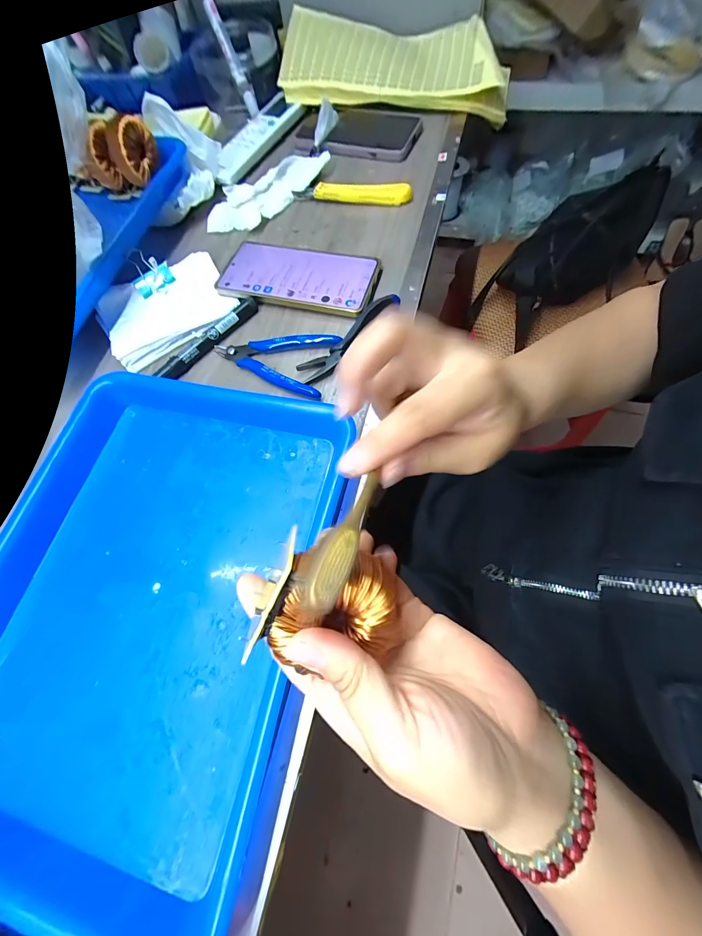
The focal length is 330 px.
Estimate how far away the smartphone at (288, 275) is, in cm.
34.7
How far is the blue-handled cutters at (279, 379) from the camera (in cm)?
31.6
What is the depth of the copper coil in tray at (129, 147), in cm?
36.3
